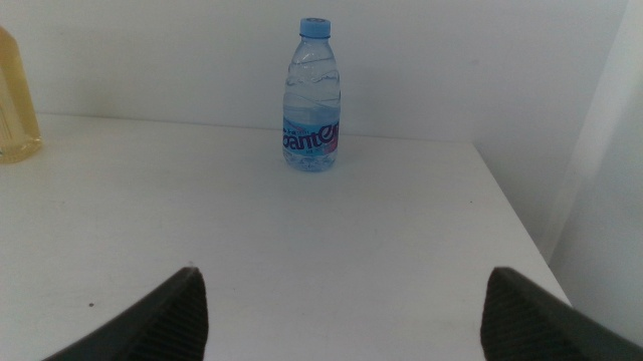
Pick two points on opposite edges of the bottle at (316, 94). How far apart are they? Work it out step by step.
Real size ≈ 6.2 cm
Endpoints: (284, 94), (340, 94)
Apparent size = 340 - 284 = 56 px
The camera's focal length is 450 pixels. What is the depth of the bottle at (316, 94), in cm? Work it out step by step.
Depth = focal length · real size / apparent size = 450 · 6.2 / 56 = 49.8 cm
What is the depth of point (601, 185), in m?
0.59
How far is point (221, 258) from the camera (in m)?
0.39
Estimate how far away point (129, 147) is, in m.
0.56
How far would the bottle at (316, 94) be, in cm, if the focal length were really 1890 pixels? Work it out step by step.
Depth = focal length · real size / apparent size = 1890 · 6.2 / 56 = 209.2 cm
